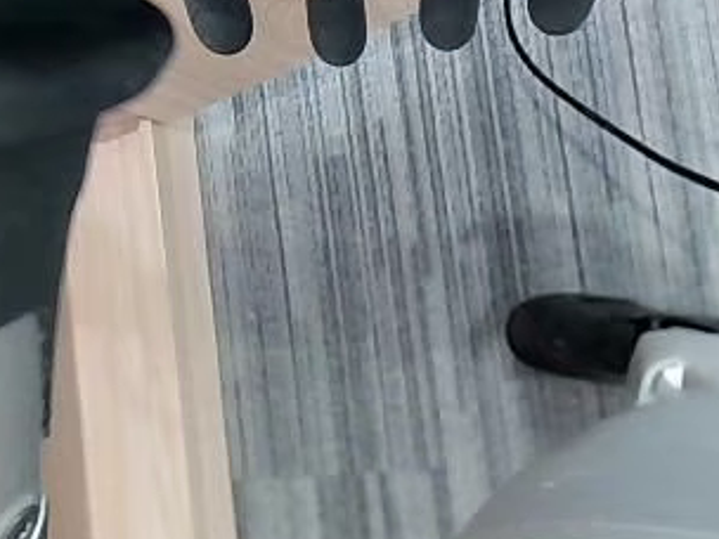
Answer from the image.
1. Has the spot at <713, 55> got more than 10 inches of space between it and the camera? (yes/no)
yes
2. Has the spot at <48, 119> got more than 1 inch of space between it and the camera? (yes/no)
yes
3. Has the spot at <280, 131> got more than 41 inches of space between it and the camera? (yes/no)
no
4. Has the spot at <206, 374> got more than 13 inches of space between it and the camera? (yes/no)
yes
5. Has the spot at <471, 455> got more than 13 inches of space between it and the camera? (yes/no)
yes
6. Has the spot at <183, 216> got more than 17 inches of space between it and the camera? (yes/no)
yes
